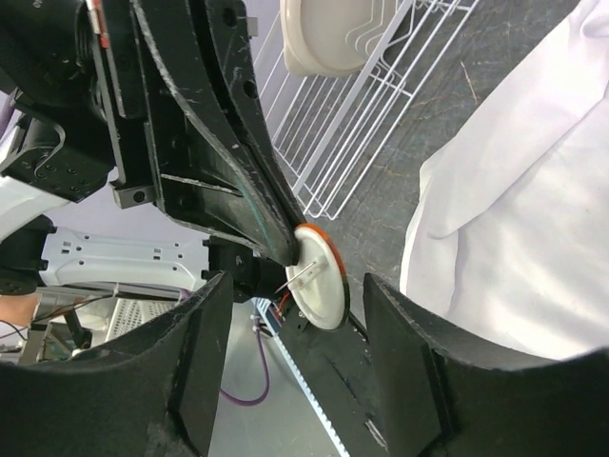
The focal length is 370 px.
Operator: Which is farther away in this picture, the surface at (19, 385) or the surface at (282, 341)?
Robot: surface at (282, 341)
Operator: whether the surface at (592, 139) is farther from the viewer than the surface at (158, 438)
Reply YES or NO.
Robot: YES.
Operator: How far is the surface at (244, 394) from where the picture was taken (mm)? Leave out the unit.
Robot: 627
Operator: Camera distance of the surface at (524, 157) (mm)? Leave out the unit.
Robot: 332
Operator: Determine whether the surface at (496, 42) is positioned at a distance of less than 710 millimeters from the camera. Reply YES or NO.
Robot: YES.
